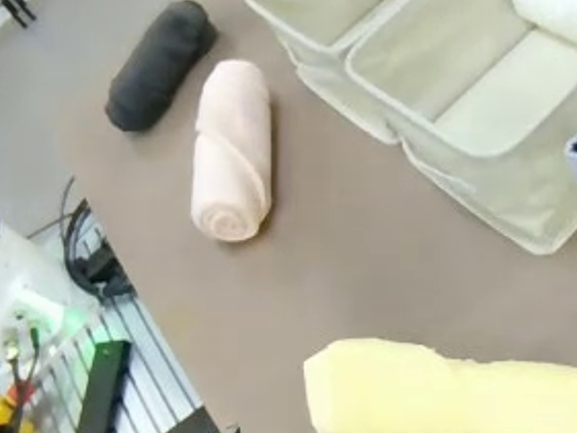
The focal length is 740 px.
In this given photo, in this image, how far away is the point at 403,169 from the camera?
74.6 cm

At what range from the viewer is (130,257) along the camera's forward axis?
2.979ft

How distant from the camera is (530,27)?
747 millimetres

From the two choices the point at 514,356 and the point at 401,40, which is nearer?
the point at 514,356

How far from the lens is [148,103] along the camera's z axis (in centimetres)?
100.9

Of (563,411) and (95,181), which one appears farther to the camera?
(95,181)

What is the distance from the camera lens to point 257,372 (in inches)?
27.83

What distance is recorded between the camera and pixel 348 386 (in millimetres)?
550

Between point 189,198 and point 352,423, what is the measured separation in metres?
0.435

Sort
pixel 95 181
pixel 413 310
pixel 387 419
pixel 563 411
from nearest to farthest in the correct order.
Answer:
pixel 563 411, pixel 387 419, pixel 413 310, pixel 95 181

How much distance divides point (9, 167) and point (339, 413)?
299.3cm

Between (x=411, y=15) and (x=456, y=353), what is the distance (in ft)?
1.030

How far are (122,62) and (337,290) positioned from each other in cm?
67.4

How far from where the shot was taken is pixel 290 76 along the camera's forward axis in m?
0.931

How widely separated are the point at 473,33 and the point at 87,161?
0.617 m

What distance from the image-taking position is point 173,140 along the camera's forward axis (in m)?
0.989

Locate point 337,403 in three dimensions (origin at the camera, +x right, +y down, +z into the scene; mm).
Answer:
(35, 141, 551)

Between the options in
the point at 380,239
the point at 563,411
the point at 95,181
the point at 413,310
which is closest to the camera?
the point at 563,411

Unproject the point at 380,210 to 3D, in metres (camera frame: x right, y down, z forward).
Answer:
(0.091, -0.006, 0.732)

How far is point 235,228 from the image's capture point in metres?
0.775

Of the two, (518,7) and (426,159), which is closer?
(426,159)

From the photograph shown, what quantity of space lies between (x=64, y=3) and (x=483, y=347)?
12.630ft

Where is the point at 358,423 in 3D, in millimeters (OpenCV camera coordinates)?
(49, 155, 542)
